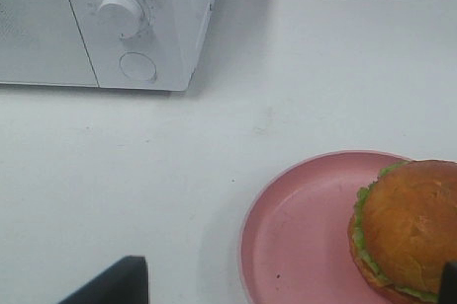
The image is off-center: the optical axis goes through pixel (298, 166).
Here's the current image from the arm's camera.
- Give me the signed offset of the burger from the camera along each of the axes x right, y down, z forward, in inches.
= (3.2, 1.2, 12.3)
- Give the 3D coordinates of the knob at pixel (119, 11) relative to the camera origin, in inches, with the axis convention x right, y down, z forward.
= (-6.2, -5.4, 17.2)
- How many inches is the button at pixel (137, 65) from the camera along each axis? The axes are x right, y down, z forward; give signed x, y, z.
= (-6.4, -4.0, 19.6)
